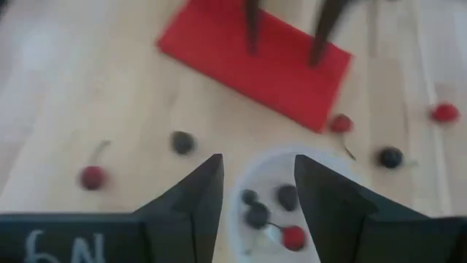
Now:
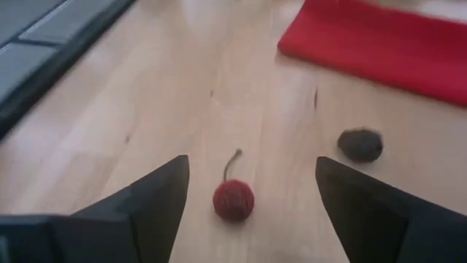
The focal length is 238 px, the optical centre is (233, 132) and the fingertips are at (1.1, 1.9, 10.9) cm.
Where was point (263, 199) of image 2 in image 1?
[116, 175]
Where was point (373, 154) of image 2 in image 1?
[186, 151]
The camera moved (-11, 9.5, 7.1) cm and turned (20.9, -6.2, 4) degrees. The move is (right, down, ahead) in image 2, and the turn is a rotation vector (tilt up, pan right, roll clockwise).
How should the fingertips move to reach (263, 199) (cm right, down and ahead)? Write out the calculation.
Same point in image 1: (116, 175)
Lens distortion: small
With the camera's turn undone = (116, 175) rotated by (-20.9, 6.2, -4) degrees = (139, 279)
Disparity in x = 139 − 263 = -124 px
Pixels from centre = 139 − 233 = -94 px
Depth = (focal length × move right − pixels from centre × move ahead) / disparity = (238 × (-11) − (-94) × 7.1) / (-124) = (-2618 − (-667.4)) / (-124) = -1950.6 / (-124) = 15.7 cm
Right of the camera = (x − centre x) × depth / focal length = (263 − 233) × 15.7 / 238 = 2.0 cm
Down from the camera = (y − centre y) × depth / focal length = (199 − 132) × 15.7 / 238 = 4.4 cm
Offset = (right, down, depth) − fingertips = (2.0, 4.4, 15.7) − (1.1, 1.9, 10.9) = (0.9, 2.5, 4.8) cm
Would closing now pinch that exact spot? no
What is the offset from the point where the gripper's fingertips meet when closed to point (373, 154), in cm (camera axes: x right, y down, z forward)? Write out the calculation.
Same point in image 1: (186, 151)
Lens distortion: small
With the camera's turn undone = (186, 151) rotated by (-20.9, 6.2, -4) degrees = (214, 247)
Disparity in x = 214 − 373 = -159 px
Pixels from centre = 214 − 233 = -19 px
Depth = (focal length × move right − pixels from centre × move ahead) / disparity = (238 × (-11) − (-19) × 7.1) / (-159) = (-2618 − (-134.9)) / (-159) = -2483.1 / (-159) = 15.6 cm
Right of the camera = (x − centre x) × depth / focal length = (373 − 233) × 15.6 / 238 = 9.2 cm
Down from the camera = (y − centre y) × depth / focal length = (154 − 132) × 15.6 / 238 = 1.4 cm
Offset = (right, down, depth) − fingertips = (9.2, 1.4, 15.6) − (1.1, 1.9, 10.9) = (8.1, -0.5, 4.7) cm
Would closing now pinch that exact spot? no
